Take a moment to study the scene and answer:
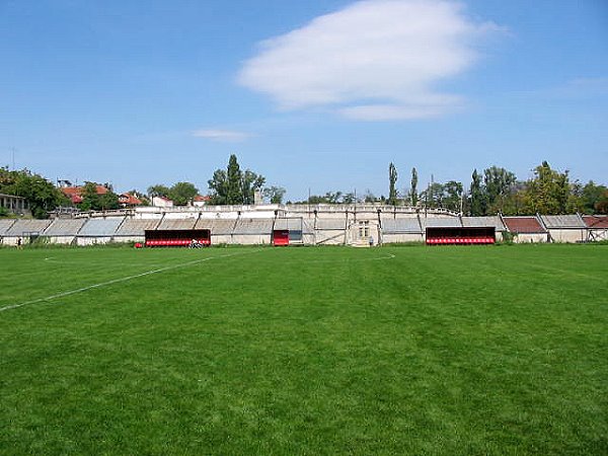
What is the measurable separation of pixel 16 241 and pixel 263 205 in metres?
31.7

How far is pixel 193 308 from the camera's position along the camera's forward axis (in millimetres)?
13344

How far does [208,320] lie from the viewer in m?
11.8

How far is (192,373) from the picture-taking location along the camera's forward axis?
314 inches

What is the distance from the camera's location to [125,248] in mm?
56188

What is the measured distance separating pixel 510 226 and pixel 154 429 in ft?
208

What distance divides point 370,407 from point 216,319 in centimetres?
604

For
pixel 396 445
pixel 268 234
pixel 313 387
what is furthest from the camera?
pixel 268 234

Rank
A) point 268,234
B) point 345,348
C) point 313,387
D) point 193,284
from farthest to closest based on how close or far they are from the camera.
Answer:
1. point 268,234
2. point 193,284
3. point 345,348
4. point 313,387

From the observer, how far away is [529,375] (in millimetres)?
7793

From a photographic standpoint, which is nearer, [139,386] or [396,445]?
[396,445]

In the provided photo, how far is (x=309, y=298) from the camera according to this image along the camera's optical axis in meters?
14.9

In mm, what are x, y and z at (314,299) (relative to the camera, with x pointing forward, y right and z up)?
(14719, 302, -2030)

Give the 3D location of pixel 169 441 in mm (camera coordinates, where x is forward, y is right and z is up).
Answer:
(5672, -1470, -2336)

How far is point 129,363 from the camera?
27.9ft

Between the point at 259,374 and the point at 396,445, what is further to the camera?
the point at 259,374

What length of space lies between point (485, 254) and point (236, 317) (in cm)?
2721

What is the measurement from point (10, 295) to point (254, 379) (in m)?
11.5

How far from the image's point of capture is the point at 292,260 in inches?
1195

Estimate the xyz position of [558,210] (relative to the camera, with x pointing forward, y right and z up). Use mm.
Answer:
(75500, 37150, 2585)

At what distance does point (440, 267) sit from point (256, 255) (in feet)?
50.7

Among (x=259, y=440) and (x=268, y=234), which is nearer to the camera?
(x=259, y=440)

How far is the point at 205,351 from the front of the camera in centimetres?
927
